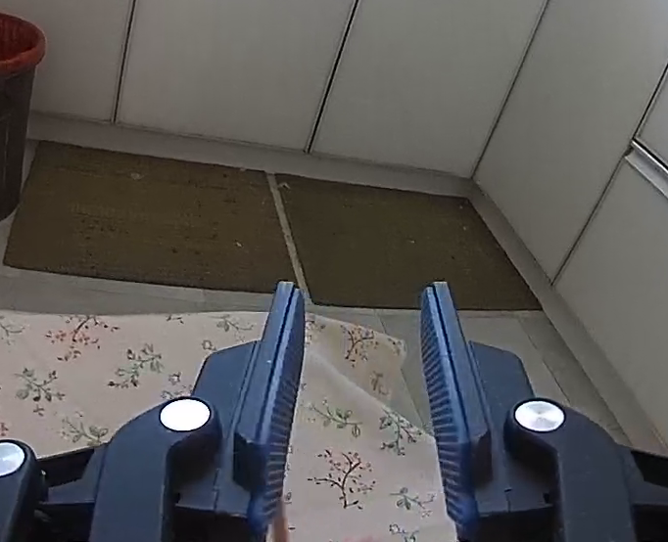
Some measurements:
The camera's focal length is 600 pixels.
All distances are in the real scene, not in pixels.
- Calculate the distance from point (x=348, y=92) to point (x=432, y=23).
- Approximately 0.213 m.
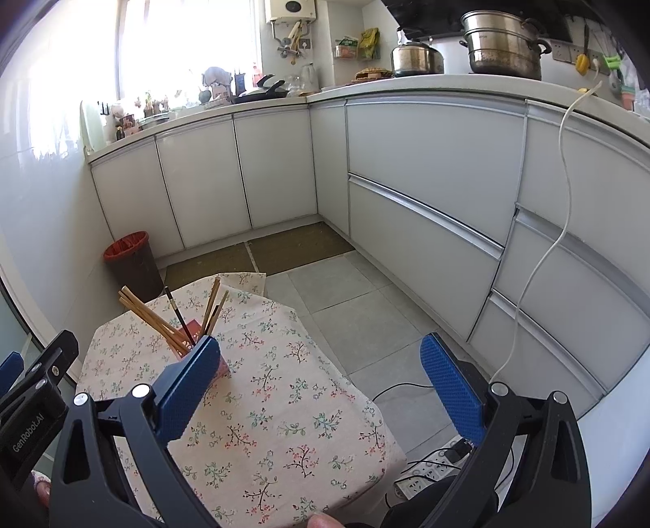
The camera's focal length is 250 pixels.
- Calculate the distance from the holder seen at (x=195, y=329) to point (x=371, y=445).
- Approximately 0.360 m.
